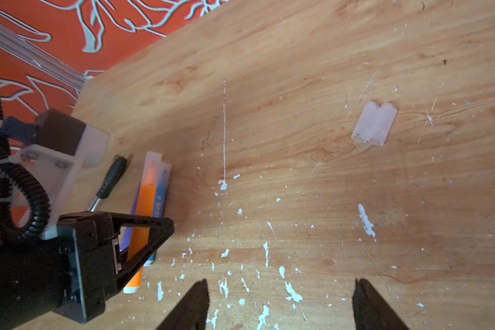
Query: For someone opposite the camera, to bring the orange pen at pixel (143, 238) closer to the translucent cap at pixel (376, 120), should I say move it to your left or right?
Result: left
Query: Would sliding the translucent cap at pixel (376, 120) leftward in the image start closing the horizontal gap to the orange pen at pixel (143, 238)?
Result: yes
